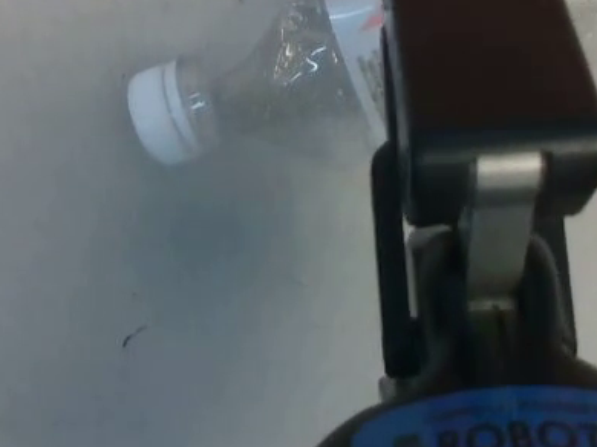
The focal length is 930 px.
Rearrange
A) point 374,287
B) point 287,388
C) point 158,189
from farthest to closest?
point 287,388 → point 374,287 → point 158,189

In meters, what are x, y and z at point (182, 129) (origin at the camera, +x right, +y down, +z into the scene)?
(-0.036, -0.030, 0.296)

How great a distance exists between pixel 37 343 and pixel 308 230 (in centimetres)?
13.4

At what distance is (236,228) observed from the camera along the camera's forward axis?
0.37 metres

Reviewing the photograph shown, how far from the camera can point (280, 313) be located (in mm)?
401

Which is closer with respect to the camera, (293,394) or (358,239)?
(358,239)

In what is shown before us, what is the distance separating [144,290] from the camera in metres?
0.39

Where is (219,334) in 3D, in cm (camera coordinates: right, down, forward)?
(-3.5, 4.9, 40.9)

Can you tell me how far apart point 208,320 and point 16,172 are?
103mm

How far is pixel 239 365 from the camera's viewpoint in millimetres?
420

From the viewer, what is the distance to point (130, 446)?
45.3cm

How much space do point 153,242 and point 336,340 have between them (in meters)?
0.09

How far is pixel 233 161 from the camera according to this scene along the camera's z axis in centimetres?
35.5

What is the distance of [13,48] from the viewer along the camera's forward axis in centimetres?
32.6

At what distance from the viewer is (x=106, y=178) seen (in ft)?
1.18

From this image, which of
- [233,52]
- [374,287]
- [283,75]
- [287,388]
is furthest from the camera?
[287,388]

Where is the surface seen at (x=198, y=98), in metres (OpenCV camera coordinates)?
(-0.031, -0.039, 0.294)

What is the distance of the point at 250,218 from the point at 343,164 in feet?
0.14

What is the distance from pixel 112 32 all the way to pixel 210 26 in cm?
3.4

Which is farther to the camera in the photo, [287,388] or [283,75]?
[287,388]

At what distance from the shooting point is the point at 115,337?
0.41 meters

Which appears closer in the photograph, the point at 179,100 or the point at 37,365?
the point at 179,100

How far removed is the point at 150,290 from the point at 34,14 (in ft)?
0.41
